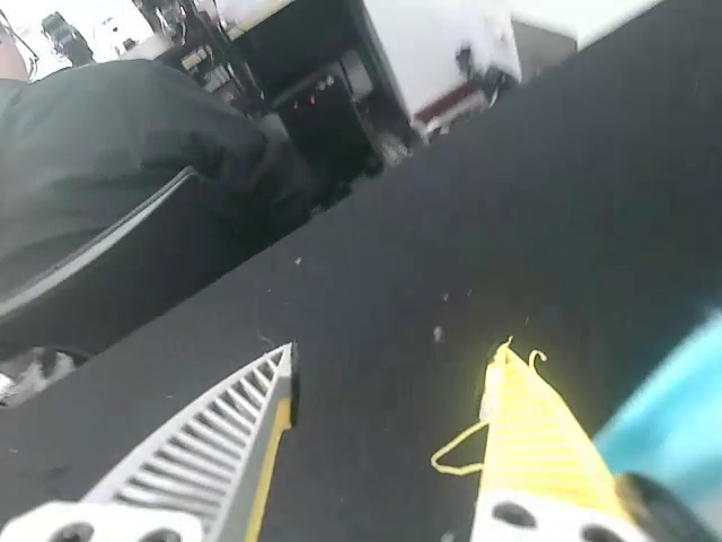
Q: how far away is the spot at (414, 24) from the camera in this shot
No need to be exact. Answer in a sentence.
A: The spot at (414, 24) sits 151 cm from the camera.
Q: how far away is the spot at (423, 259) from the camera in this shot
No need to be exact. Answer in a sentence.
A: The spot at (423, 259) sits 45 cm from the camera.
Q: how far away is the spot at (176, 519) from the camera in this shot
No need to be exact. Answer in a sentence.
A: The spot at (176, 519) sits 7 cm from the camera.
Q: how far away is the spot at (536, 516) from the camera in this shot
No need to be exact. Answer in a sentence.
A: The spot at (536, 516) sits 8 cm from the camera.
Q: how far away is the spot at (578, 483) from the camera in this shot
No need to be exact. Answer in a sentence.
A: The spot at (578, 483) sits 9 cm from the camera.
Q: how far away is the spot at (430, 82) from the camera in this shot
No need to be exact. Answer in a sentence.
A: The spot at (430, 82) sits 163 cm from the camera.
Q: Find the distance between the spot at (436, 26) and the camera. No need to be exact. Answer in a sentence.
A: From where the picture was taken, the spot at (436, 26) is about 151 cm away.
